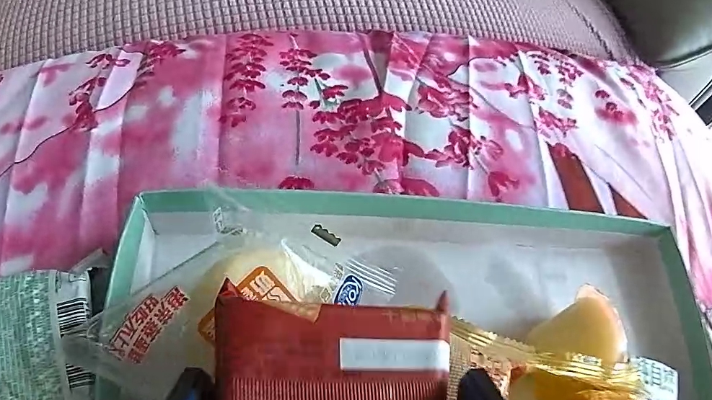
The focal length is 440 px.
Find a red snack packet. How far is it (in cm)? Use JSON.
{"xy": [311, 379], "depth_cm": 10.4}
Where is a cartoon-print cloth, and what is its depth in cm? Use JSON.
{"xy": [11, 171], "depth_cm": 19.0}
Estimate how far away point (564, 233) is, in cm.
21.1
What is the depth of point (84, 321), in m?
0.14
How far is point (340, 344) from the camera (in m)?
0.11
